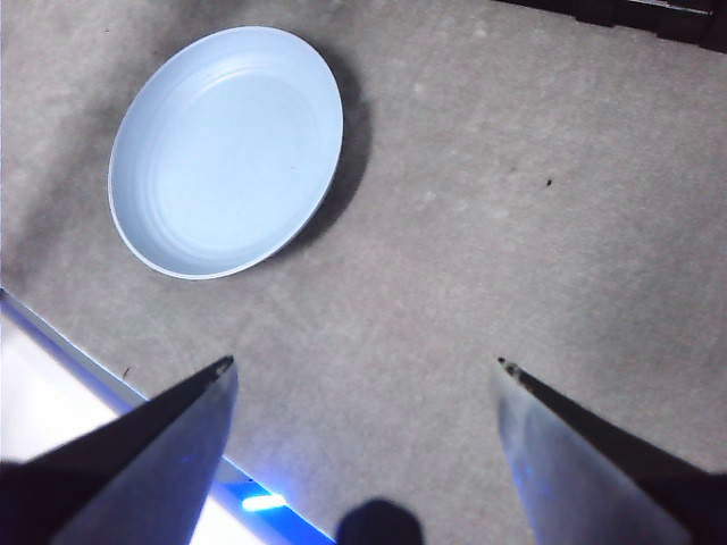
Input: I need to know which of the table at pixel 500,250 and the blue plate at pixel 227,148 is farther from the camera. Answer in a sentence.
Output: Given the table at pixel 500,250 and the blue plate at pixel 227,148, the farther one from the lens is the blue plate.
Input: Which object lies further away from the lens, the point at 507,143 or the point at 85,261? Answer in a sentence.
Output: Between the point at 507,143 and the point at 85,261, the more distant from the lens is the point at 85,261.
Input: Is distance camera to the point at 640,93 smaller than 100 millimetres?
Output: no
Input: how far away is the point at 705,131 from the camera in this shot
In millimeters, please. Answer in a sentence.
Output: The range from the camera to the point at 705,131 is 294 millimetres.
Input: Depth to the point at 385,412, please. In millimeters, please. Answer in a sentence.
Output: The point at 385,412 lies at roughly 317 millimetres from the camera.
Input: Give me the depth of the point at 361,124. In millimeters, please. Answer in a sentence.
Output: The point at 361,124 has a depth from the camera of 371 millimetres.
